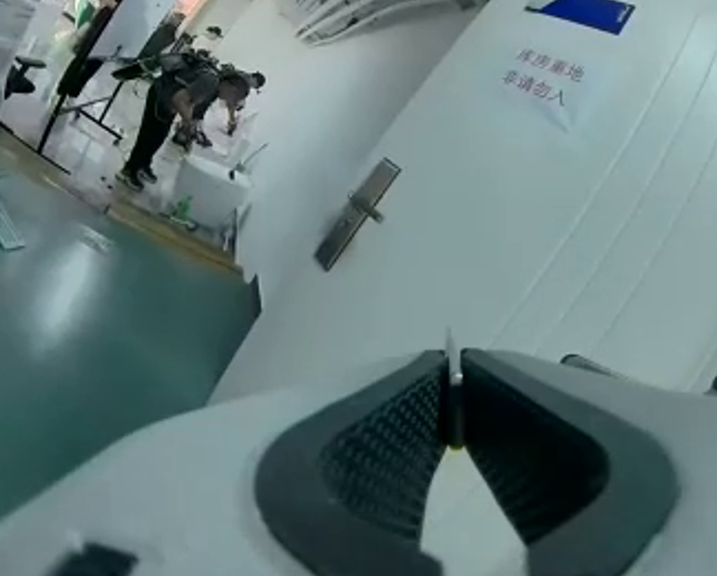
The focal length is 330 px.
Prompt: Report the depth value at point (640, 344). (in cm)
Response: approx. 46.8 cm

Prompt: Who is nearer to the camera, point (578, 331) or point (180, 171)?
Response: point (578, 331)

Prompt: Compared with point (552, 89), is point (432, 14) farther from the camera?
Response: yep

Prompt: Of point (627, 80) and point (153, 114), which one is farther from the camera?
Response: point (153, 114)

Prompt: Q: distance between point (153, 114) and point (552, 89) in cm?
Response: approx. 294.5 cm

Prompt: dist point (578, 331) to point (180, 171) in cm?
Response: approx. 313.3 cm

